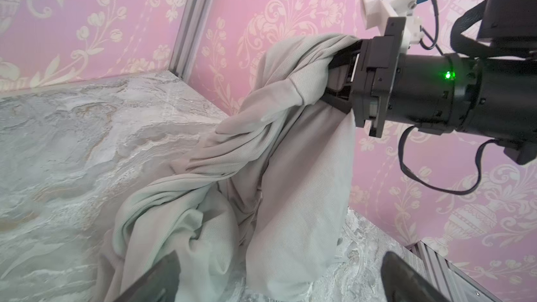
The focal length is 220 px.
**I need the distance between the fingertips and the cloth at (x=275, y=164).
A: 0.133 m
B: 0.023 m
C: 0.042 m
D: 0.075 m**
A

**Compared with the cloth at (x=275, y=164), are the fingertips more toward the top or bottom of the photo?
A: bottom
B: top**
A

